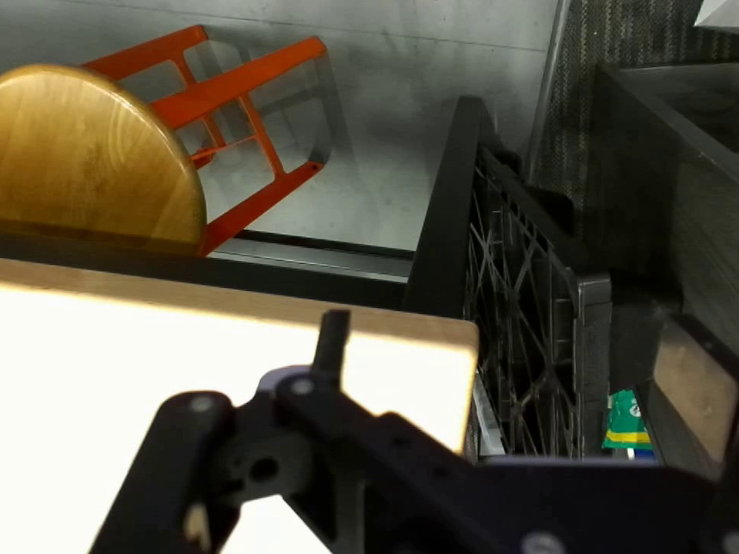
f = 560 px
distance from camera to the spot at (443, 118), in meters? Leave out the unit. 1.31
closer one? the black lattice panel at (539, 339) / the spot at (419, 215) black lattice panel at (539, 339)
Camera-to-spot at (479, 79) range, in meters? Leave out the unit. 1.25
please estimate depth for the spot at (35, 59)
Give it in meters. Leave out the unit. 1.44
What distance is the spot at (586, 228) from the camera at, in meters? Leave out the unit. 1.27
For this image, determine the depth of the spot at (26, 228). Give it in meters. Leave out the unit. 0.82
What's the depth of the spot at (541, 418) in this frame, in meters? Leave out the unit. 0.82
